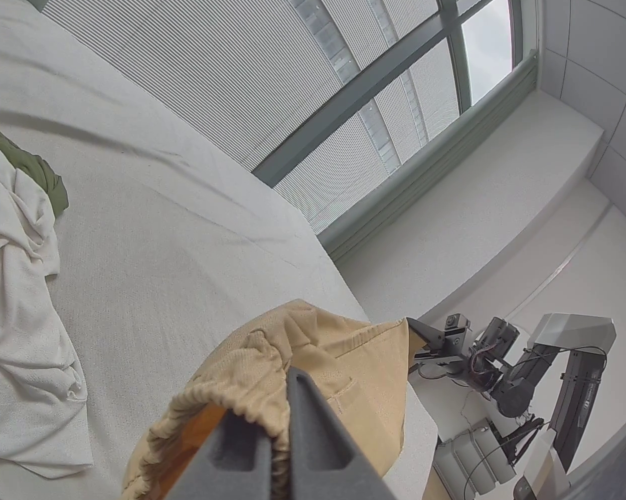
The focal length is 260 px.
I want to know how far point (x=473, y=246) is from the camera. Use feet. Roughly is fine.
6
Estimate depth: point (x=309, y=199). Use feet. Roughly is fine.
6
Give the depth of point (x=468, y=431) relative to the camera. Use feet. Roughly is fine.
6
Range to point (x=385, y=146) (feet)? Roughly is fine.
6
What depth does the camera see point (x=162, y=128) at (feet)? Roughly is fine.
2
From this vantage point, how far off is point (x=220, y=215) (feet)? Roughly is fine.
2
